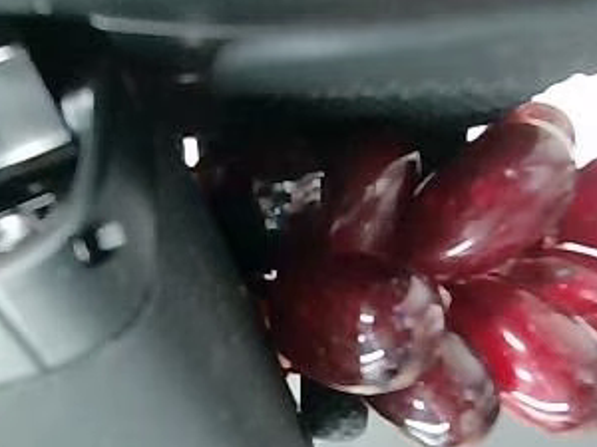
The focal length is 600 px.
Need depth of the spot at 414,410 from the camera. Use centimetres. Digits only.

9.7

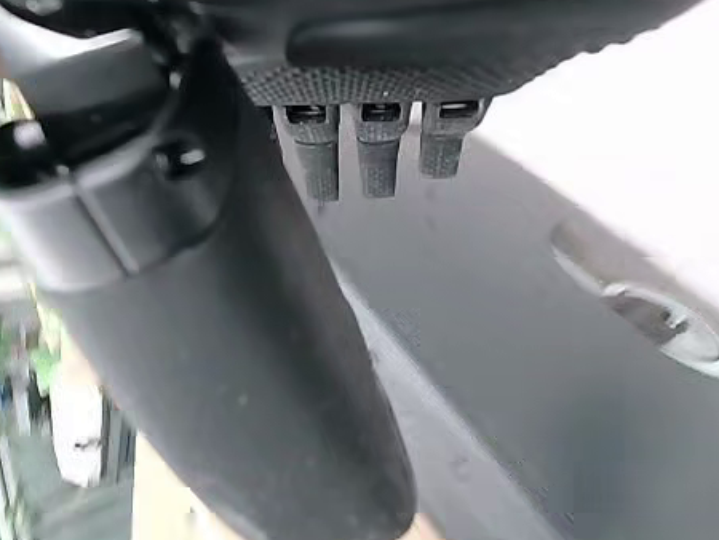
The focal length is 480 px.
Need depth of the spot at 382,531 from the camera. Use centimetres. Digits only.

9.6

